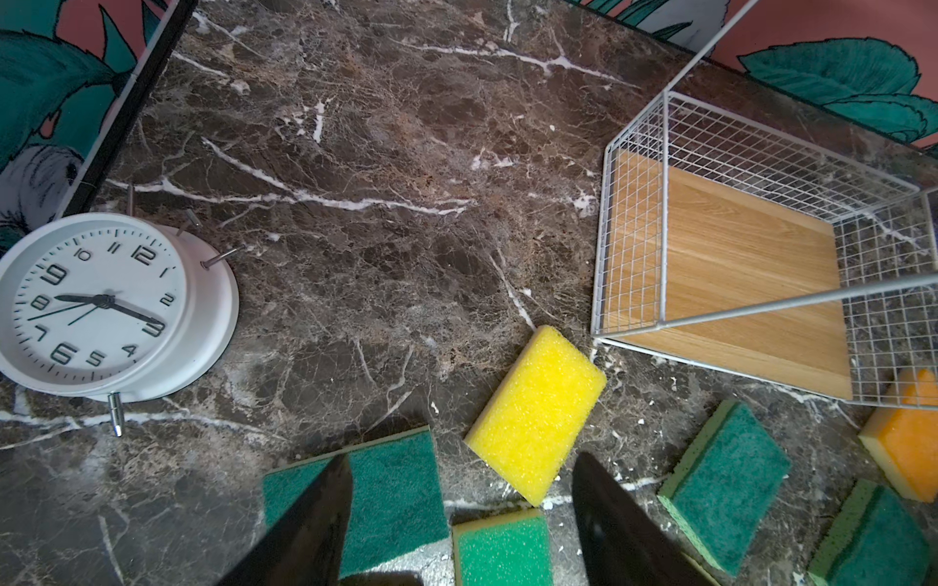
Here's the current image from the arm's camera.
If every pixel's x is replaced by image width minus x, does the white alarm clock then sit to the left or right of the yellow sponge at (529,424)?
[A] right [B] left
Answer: A
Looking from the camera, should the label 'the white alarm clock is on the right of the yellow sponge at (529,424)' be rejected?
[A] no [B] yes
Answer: B
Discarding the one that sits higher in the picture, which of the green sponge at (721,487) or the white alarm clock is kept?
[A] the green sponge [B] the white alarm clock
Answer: A
